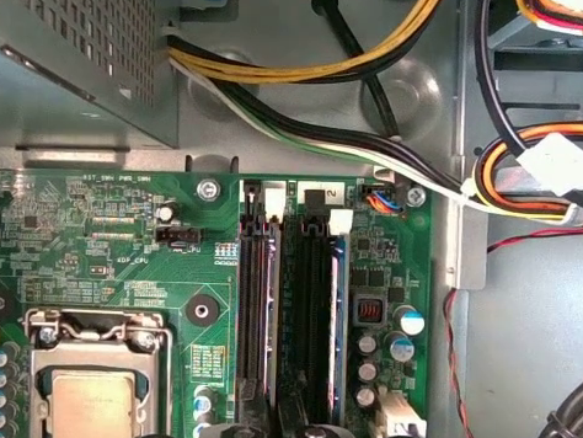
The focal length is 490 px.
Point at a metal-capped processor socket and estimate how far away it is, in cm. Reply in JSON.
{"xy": [90, 423], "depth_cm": 17.1}
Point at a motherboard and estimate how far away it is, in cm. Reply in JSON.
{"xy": [44, 319], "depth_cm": 17.3}
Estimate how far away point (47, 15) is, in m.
0.072
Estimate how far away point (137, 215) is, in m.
0.176
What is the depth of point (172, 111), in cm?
17.3
